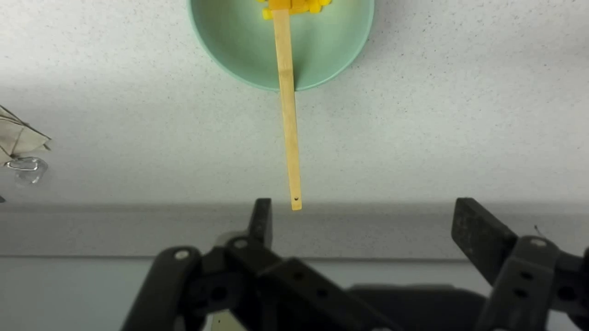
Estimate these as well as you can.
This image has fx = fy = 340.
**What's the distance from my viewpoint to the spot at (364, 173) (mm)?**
About 607 mm.

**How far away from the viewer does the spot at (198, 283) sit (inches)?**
About 4.2 in.

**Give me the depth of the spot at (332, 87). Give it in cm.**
About 46.4 cm.

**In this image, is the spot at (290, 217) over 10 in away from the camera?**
Yes.

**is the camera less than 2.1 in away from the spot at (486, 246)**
No.

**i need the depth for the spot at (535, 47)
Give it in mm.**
About 405 mm.

